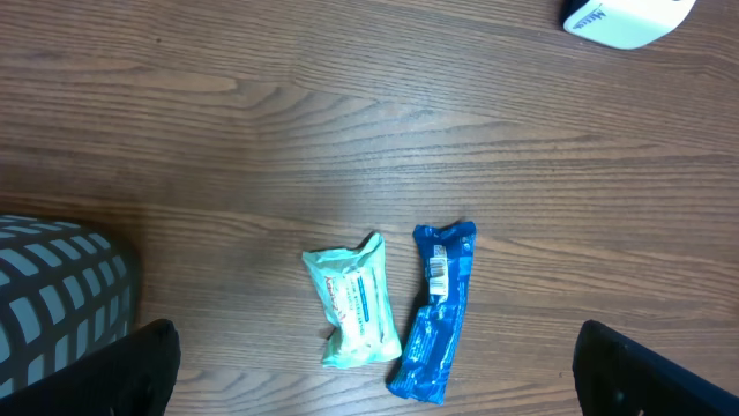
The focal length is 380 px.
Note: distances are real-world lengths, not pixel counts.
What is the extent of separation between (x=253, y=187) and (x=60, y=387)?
0.301 metres

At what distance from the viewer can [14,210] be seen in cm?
33.2

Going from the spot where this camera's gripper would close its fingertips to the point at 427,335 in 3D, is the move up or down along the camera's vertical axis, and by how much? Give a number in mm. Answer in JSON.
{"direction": "down", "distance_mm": 91}

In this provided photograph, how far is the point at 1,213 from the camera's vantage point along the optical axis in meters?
0.330

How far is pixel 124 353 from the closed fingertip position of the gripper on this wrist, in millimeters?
54

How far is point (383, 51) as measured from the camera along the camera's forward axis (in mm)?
357

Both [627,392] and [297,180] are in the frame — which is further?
[297,180]

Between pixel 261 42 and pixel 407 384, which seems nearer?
pixel 261 42

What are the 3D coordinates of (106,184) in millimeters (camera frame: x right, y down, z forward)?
(-242, -23, 339)

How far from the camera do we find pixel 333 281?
0.343 metres

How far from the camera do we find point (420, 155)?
374mm

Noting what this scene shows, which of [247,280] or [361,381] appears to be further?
[361,381]

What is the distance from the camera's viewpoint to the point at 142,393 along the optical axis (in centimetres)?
8.5

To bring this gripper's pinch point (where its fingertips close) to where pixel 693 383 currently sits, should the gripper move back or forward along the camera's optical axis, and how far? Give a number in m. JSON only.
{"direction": "back", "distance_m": 0.033}

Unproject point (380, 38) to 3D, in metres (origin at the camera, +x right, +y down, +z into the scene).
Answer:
(0.008, -0.162, 0.355)

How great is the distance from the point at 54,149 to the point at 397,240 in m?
0.324

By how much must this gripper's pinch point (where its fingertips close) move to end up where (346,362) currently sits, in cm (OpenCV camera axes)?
(-2.3, 11.3, 26.3)

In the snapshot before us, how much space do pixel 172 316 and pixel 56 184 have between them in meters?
0.158

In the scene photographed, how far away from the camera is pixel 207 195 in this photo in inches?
13.83

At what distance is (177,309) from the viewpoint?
36.2 centimetres

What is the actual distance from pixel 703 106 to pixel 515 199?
0.240m

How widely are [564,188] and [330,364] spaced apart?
30.2cm

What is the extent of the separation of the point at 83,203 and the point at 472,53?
0.393 metres

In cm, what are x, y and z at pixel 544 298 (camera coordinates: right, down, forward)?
(19.1, 9.9, 41.3)

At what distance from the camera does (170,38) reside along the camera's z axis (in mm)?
330
